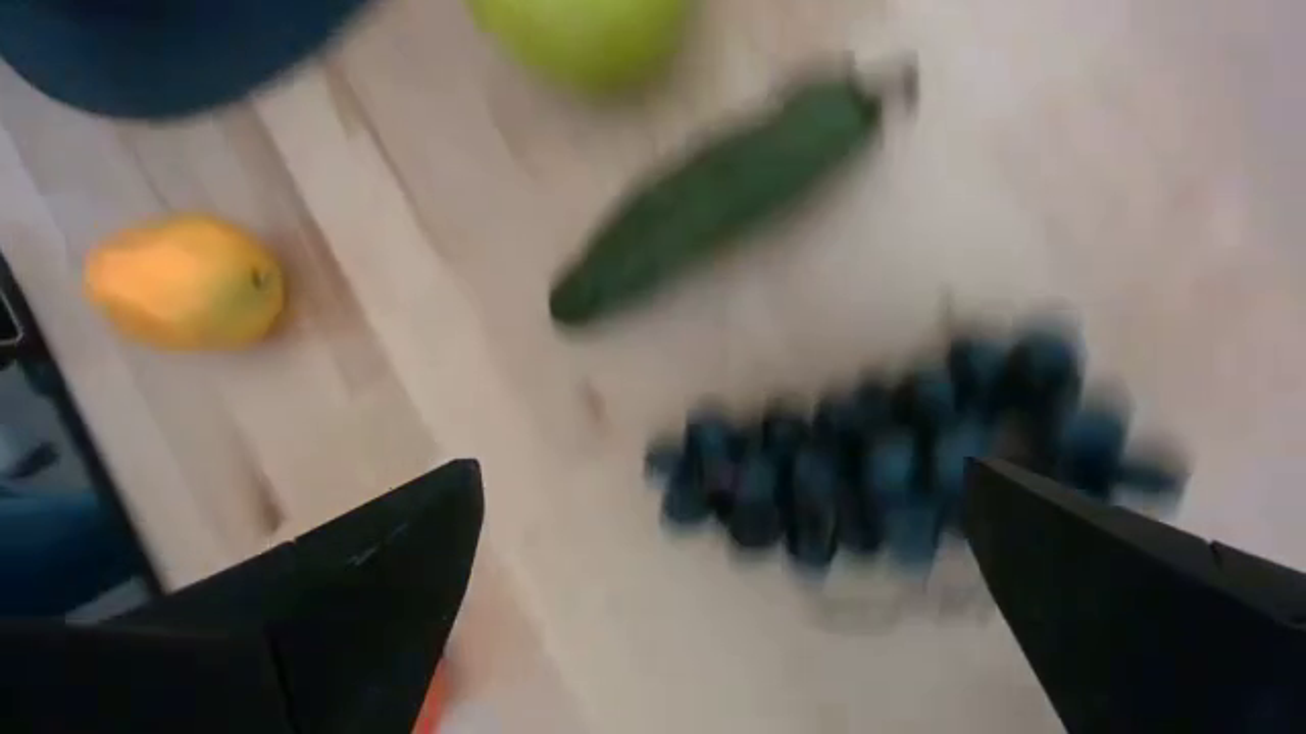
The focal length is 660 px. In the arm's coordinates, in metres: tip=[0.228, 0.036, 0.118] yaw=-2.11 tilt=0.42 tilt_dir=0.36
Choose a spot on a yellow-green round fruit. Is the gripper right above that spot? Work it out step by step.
Yellow-green round fruit: at (596, 43)
Spot straight below the gripper: (809, 388)
Gap right in the image ≈ -0.059 m
Gap up in the image ≈ 0.106 m
Image right, in the arm's axes = (cos(yaw), sin(yaw)) = (cos(-2.11), sin(-2.11)) = (-0.513, -0.858)
Image up, in the arm's axes = (-sin(yaw), cos(yaw)) = (0.858, -0.513)
Move = gap right × image right + gap up × image up = -0.059 × (-0.513, -0.858) + 0.106 × (0.858, -0.513) = (0.121, -0.004) m
Target = tip + move = (0.228, 0.036) + (0.121, -0.004) = (0.349, 0.032) m
Length of the move = √(0.121² + (-0.004)²) = 0.121 m
Lined up (within 0.02 m)? 0.121 ≥ 0.02, so no
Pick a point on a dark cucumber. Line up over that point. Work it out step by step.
Dark cucumber: at (682, 217)
Spot straight below the gripper: (809, 388)
Gap right in the image ≈ -0.037 m
Gap up in the image ≈ 0.056 m
Image right, in the arm's axes = (cos(yaw), sin(yaw)) = (cos(-2.11), sin(-2.11)) = (-0.513, -0.858)
Image up, in the arm's axes = (-sin(yaw), cos(yaw)) = (0.858, -0.513)
Move = gap right × image right + gap up × image up = -0.037 × (-0.513, -0.858) + 0.056 × (0.858, -0.513) = (0.067, 0.003) m
Target = tip + move = (0.228, 0.036) + (0.067, 0.003) = (0.295, 0.039) m
Length of the move = √(0.067² + 0.003²) = 0.067 m
Lined up before the move (within 0.02 m)? 0.067 ≥ 0.02, so no
